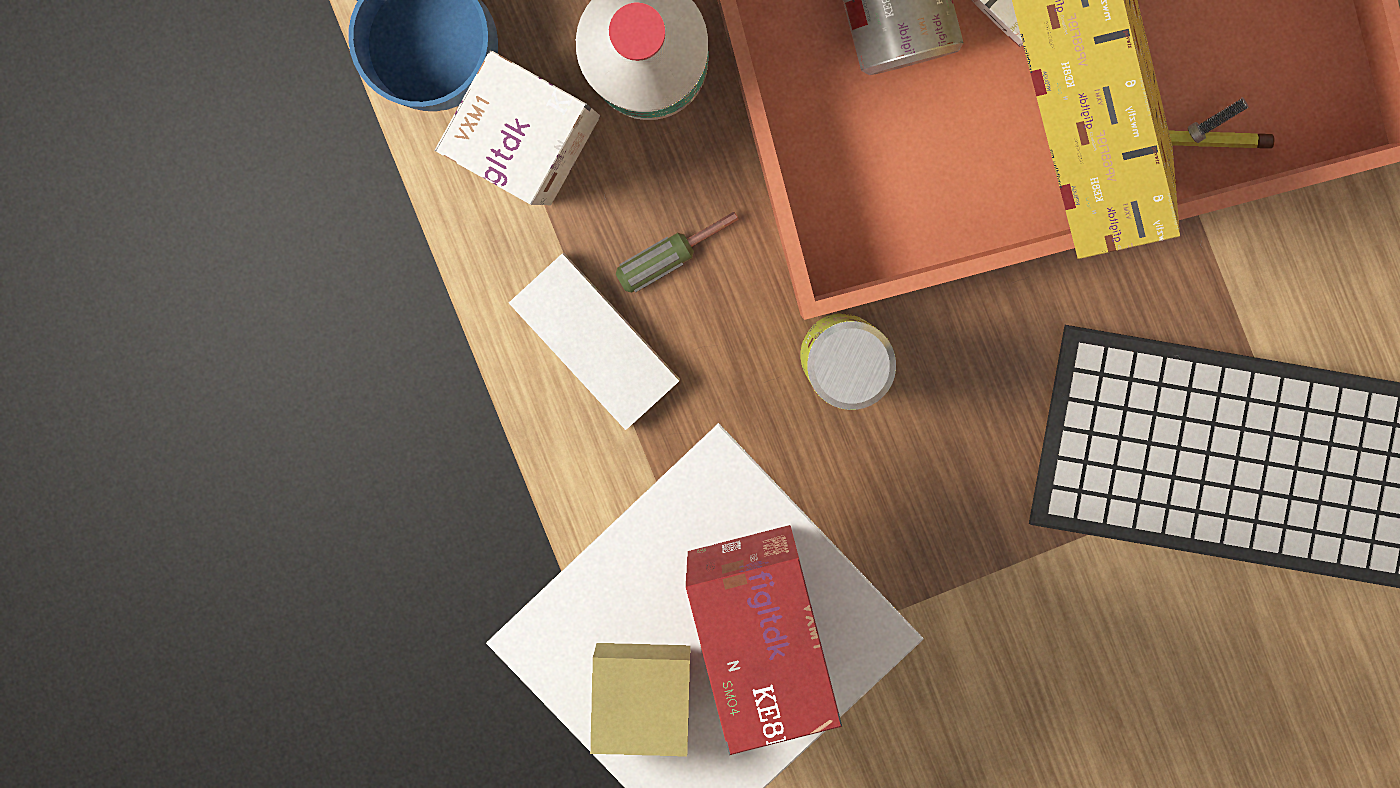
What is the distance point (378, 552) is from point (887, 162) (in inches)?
43.54

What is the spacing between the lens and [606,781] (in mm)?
2796

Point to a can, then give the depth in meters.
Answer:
(848,361), 1.688 meters

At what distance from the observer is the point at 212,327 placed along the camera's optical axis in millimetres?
2768

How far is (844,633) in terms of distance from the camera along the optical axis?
1.652 metres

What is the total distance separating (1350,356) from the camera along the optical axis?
5.977ft

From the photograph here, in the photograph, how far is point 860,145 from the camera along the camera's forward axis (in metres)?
1.810

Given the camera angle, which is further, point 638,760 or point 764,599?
point 638,760

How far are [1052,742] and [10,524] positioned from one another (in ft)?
4.297

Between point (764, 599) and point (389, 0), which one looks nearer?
point (764, 599)

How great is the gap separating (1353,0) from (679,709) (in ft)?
2.093

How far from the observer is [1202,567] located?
1.831 m

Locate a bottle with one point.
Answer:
(643,54)

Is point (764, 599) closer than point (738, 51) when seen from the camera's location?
Yes

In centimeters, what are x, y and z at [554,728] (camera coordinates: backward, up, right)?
(-279.2, -32.9, -14.3)

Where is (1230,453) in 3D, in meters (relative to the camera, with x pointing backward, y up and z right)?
(-1.809, -0.038, 0.338)

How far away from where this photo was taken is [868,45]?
5.752 feet

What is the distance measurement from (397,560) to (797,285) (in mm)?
1121

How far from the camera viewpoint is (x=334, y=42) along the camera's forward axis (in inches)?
108.23
